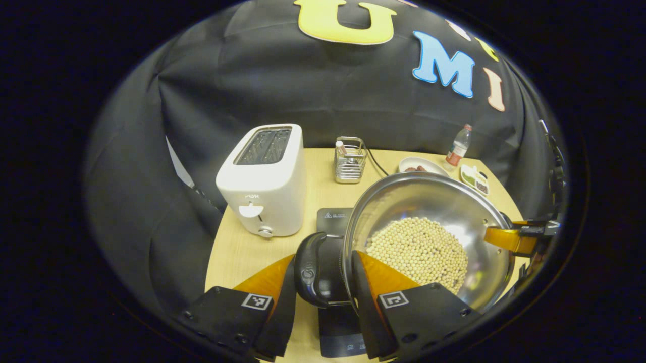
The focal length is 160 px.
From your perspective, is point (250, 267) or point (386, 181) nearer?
point (386, 181)

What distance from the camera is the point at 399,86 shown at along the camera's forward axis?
41.9 centimetres

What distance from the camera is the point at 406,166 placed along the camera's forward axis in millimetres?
501

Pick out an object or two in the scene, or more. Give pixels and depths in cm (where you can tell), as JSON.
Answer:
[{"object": "white toaster", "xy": [265, 181], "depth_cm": 21.7}, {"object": "steel pot", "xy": [429, 211], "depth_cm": 23.5}, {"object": "wire rack", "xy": [349, 160]}, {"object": "black induction cooktop", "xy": [332, 222], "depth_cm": 30.1}]

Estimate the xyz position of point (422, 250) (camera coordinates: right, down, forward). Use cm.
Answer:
(15.3, 11.6, 19.0)

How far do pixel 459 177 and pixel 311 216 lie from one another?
627 mm

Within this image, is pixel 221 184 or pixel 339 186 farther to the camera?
pixel 339 186

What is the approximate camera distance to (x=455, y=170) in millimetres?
527

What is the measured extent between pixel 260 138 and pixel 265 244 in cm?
26.2

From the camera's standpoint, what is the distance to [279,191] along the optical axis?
225mm

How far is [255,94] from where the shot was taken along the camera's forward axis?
1.306 feet

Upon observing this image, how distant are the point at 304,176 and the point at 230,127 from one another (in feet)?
1.138

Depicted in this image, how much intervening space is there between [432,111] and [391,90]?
0.701 feet

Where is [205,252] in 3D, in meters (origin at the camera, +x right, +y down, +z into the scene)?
(-0.470, 0.313, 0.464)

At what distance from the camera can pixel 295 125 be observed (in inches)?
14.17

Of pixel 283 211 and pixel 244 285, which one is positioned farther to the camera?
pixel 283 211

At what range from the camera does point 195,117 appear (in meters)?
0.388

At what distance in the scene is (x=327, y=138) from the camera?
1.867ft
